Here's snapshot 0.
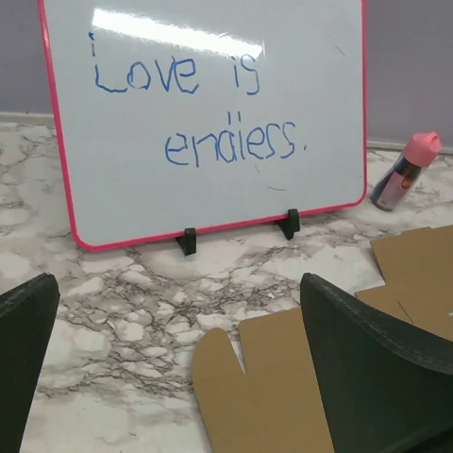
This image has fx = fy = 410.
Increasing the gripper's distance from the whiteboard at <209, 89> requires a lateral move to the left.
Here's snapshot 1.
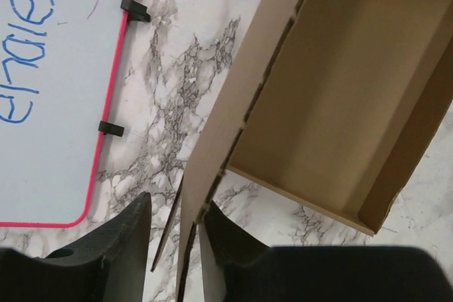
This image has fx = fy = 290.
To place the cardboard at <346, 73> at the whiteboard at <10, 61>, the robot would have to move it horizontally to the left in the image.
